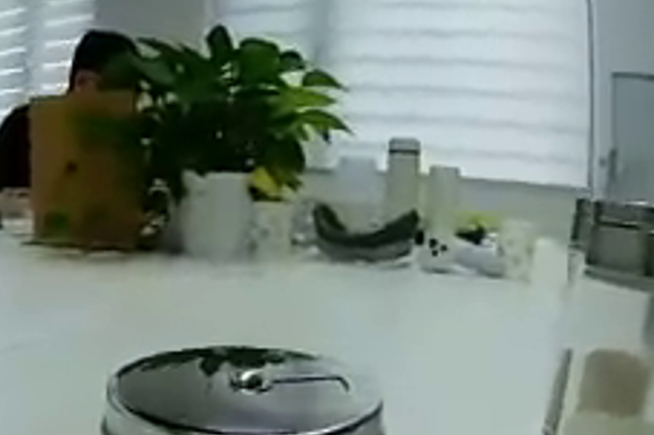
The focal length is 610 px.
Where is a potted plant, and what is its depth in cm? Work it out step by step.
Location: (231, 108)
Opposite edges: (148, 195), (275, 46)
Apparent size = sqrt((275 - 148)**2 + (195 - 46)**2) = 196 px
Physical size ~ 30.4 cm
Depth = focal length * physical size / apparent size = 610 * 30.4 / 196 = 94.6 cm
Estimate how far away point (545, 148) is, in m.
2.143
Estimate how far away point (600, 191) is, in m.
2.057
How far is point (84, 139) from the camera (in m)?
0.886
